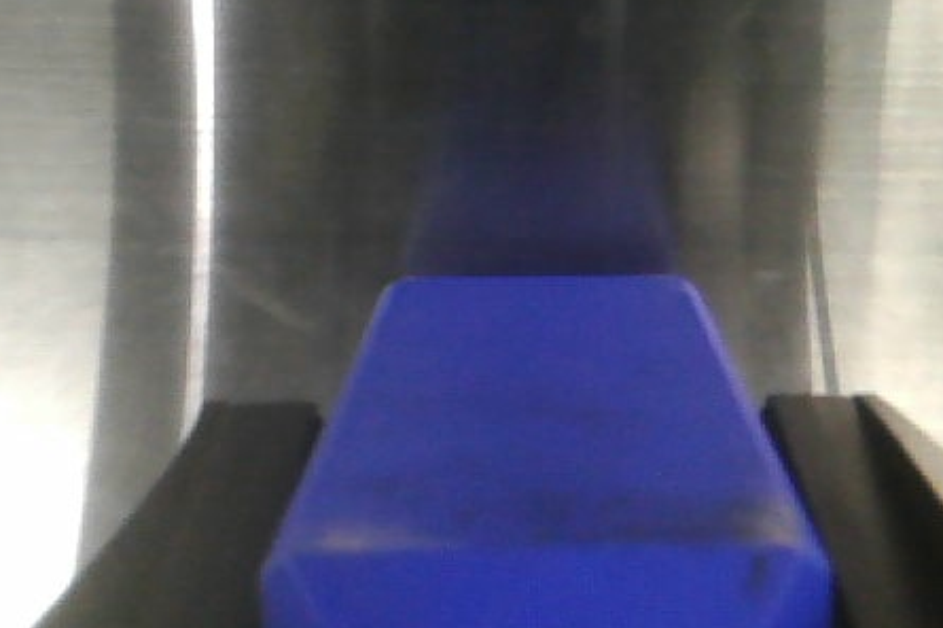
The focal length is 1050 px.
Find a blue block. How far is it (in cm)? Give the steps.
Location: (545, 529)
Endpoints: (293, 502), (797, 502)
Apparent size = 797 - 293 = 504 px
Actual size: about 3.6 cm
Distance from the camera = focal length * actual size / apparent size = 1050 * 3.6 / 504 = 7.5 cm
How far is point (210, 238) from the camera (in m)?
0.163
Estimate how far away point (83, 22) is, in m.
0.156
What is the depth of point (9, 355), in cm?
16.7
